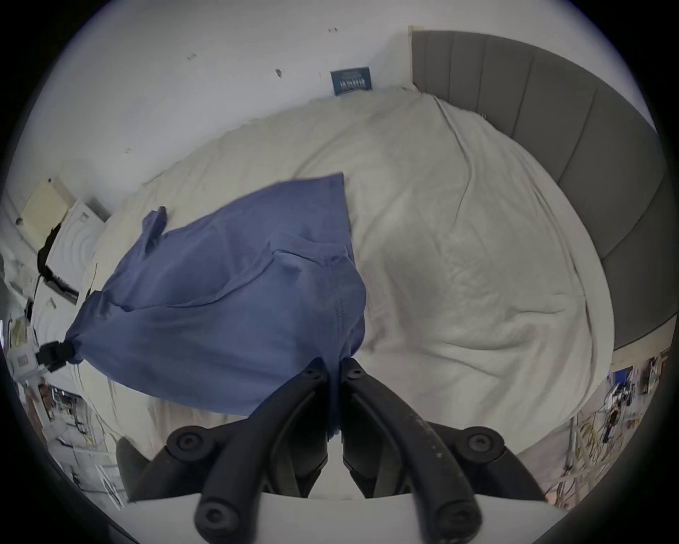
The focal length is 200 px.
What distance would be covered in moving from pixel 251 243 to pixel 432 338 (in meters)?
0.281

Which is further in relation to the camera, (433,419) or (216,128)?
(216,128)

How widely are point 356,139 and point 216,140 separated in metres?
0.738

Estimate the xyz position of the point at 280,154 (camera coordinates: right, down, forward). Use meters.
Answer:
(-0.143, -0.286, 0.418)

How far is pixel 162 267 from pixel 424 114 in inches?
28.82

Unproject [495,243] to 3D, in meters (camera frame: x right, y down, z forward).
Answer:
(0.222, -0.042, 0.228)

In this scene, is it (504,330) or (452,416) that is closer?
(452,416)

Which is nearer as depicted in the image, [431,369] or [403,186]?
[431,369]

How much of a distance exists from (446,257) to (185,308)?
393 millimetres

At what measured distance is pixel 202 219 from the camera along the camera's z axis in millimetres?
352

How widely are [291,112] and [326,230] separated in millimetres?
704

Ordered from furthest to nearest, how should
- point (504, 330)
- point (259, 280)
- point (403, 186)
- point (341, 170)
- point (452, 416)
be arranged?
point (341, 170)
point (403, 186)
point (259, 280)
point (504, 330)
point (452, 416)

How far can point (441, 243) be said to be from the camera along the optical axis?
24.4cm

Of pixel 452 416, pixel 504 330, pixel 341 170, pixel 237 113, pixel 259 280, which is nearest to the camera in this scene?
pixel 452 416

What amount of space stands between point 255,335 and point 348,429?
0.594ft

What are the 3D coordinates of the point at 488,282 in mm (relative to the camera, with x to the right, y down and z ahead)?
(189, 12, 211)

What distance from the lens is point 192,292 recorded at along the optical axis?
0.271 metres

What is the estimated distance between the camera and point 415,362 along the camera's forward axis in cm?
19.2

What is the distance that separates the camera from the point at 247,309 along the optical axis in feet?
0.786

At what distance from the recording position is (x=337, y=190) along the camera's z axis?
1.012 ft

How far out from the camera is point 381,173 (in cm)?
31.4

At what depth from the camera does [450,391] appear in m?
0.168

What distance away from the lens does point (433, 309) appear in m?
0.214
